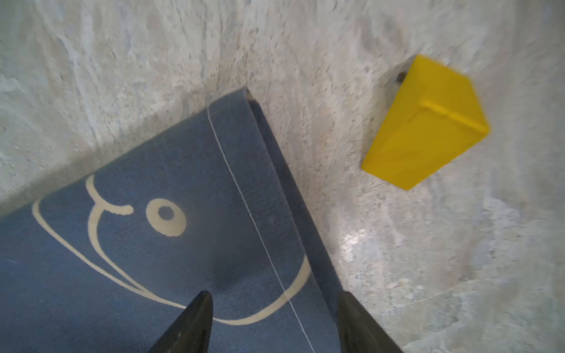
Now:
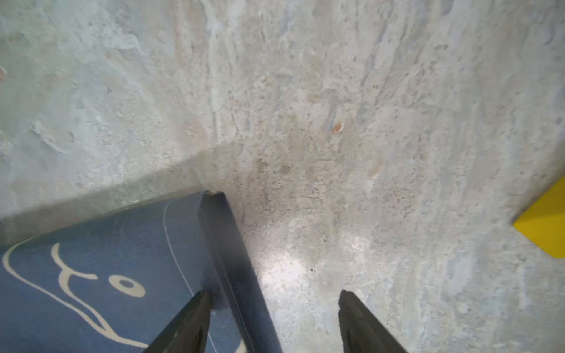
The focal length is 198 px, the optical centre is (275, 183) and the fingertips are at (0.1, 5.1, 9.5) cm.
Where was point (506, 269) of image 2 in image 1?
[372, 210]
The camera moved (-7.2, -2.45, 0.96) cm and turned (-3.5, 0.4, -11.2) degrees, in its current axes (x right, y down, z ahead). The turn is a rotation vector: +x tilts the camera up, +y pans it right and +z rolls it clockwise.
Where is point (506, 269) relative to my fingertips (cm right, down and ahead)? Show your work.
Match in image 1: (372, 210)
Lens distortion: small
Without the rotation = (372, 210) rotated by (3.5, -0.4, 11.2) degrees = (364, 216)
Shift in x = 364 − 506 = -142 px
Pixels from centre = 364 − 275 = 89 px
Depth = (focal length × move right − pixels from centre × move ahead) / shift = (198 × (-7.2) − 89 × 0.96) / (-142) = (-1425.6 − 85.44) / (-142) = -1511.04 / (-142) = 10.6 cm
Right of the camera ≈ 12.4 cm
Down from the camera ≈ 4.3 cm
From the fingertips = (right, down, depth) − fingertips = (12.4, 4.3, 10.6) − (0.1, 5.1, 9.5) = (12.3, -0.8, 1.1) cm
Between the fingers? no
